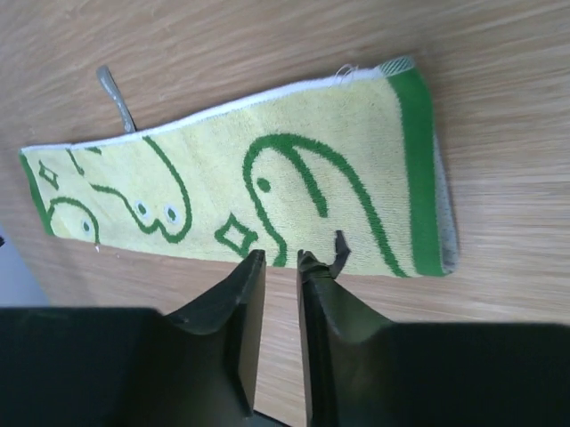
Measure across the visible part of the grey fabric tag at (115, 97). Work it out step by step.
Real size ≈ 5.8 cm
Edge pixels: (100, 67), (132, 132)
Size in pixels = √((132 − 100)² + (132 − 67)²) = 72 px
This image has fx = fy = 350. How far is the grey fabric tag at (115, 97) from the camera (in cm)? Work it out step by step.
Distance from the camera = focal length × real size / size in pixels = 350 × 5.8 / 72 = 28.2 cm
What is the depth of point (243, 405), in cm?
7.8
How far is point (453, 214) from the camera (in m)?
0.189
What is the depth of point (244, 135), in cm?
23.5
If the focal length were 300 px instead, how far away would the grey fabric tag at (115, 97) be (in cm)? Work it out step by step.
Distance from the camera = focal length × real size / size in pixels = 300 × 5.8 / 72 = 24.2 cm
